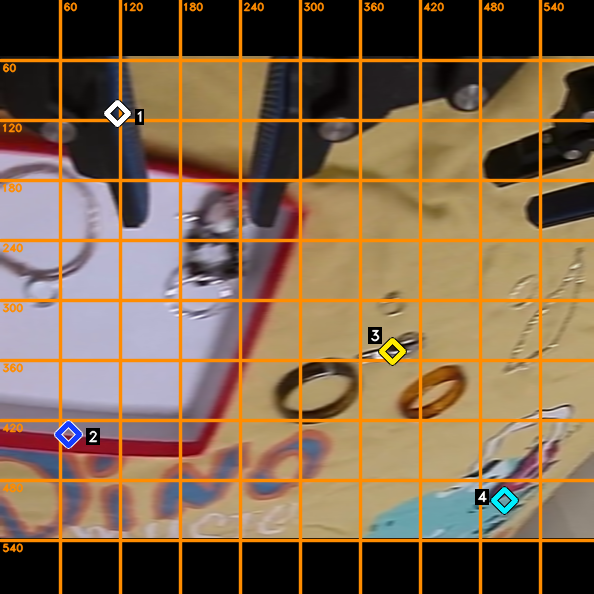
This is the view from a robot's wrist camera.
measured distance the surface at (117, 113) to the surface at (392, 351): 337 millimeters
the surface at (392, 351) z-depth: 380 millimeters
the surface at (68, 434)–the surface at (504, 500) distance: 913 millimeters
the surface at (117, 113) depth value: 74 millimeters
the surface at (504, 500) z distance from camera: 845 millimeters
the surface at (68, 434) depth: 283 millimeters
